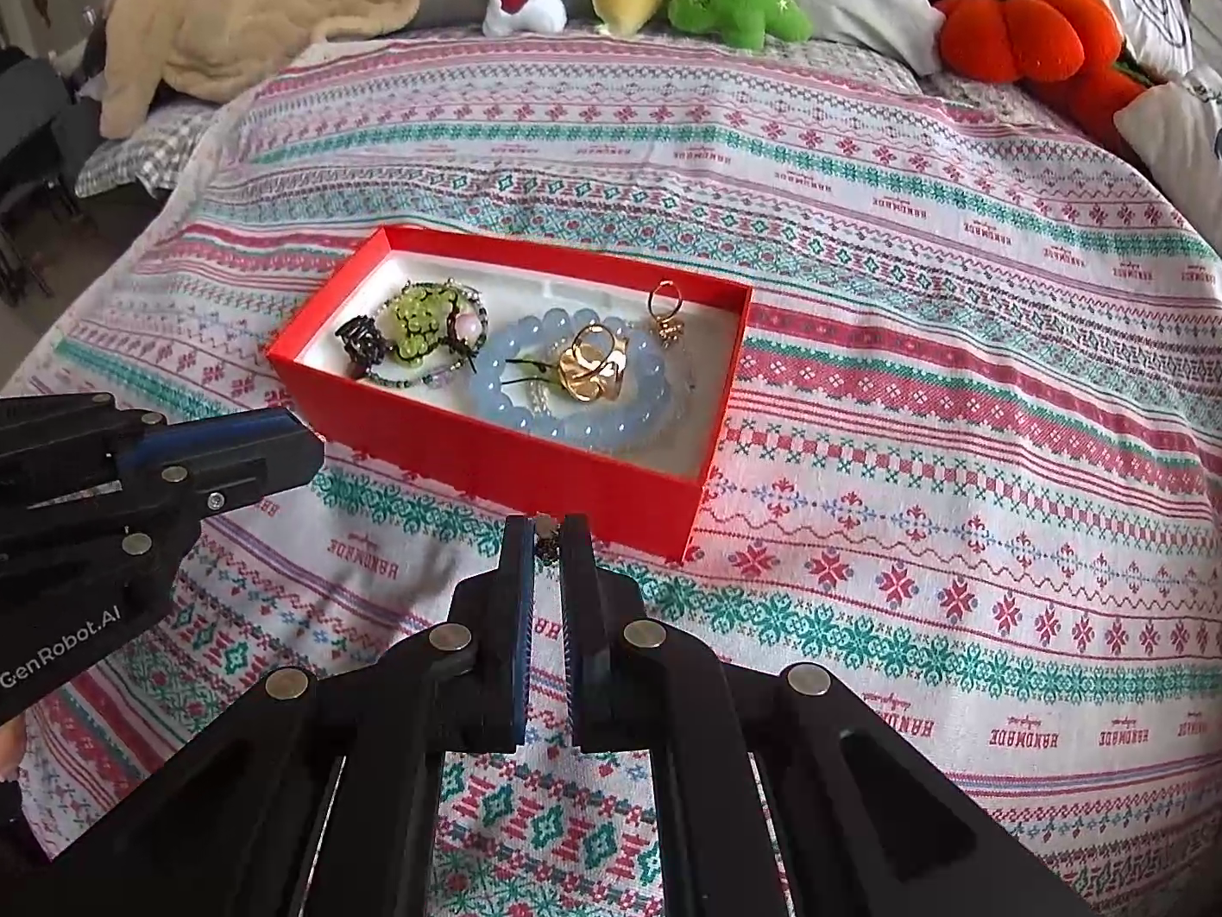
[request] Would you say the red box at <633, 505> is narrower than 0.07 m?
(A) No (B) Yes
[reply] (A)
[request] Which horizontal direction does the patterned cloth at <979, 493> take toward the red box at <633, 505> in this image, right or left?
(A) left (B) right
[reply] (A)
